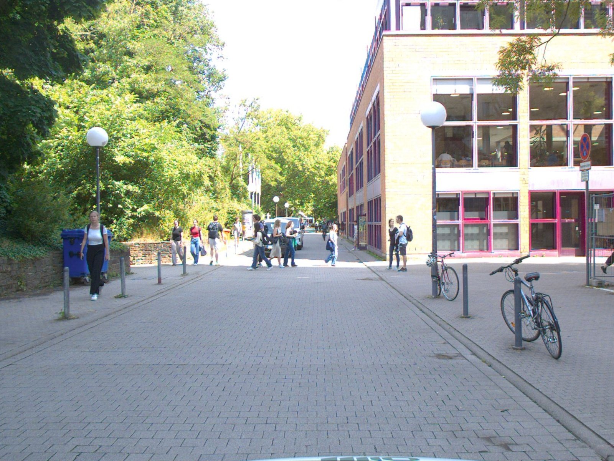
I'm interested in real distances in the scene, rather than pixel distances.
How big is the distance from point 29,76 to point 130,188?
11.7 m

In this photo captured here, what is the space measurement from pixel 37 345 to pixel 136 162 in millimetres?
18681

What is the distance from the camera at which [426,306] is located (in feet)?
38.7

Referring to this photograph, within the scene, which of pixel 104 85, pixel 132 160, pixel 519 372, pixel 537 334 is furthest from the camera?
pixel 104 85

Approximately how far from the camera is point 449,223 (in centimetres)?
2611

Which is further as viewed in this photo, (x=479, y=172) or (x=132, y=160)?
(x=479, y=172)

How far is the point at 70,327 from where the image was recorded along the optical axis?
941cm

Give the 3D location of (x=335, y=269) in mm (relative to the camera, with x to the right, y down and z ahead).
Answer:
(1037, 1350, 22737)

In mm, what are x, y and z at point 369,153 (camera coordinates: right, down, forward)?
(3463, -4019, 33966)

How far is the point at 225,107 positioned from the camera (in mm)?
63406

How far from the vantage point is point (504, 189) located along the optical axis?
85.3ft

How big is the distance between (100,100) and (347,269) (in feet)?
37.7

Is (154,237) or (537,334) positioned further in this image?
(154,237)

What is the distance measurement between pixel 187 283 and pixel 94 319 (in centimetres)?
668

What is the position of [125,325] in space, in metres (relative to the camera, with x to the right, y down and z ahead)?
(-2.83, 1.42, 9.83)

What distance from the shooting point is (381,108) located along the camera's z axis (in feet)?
89.5

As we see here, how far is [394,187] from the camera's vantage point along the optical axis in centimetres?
2611

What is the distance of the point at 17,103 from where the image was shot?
13.2 meters

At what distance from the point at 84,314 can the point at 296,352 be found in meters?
4.78

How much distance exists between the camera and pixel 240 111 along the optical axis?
63.7 m

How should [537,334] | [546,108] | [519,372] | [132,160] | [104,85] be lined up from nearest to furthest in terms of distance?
[519,372], [537,334], [132,160], [104,85], [546,108]

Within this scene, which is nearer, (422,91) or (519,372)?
(519,372)

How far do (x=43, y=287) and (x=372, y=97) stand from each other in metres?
21.0
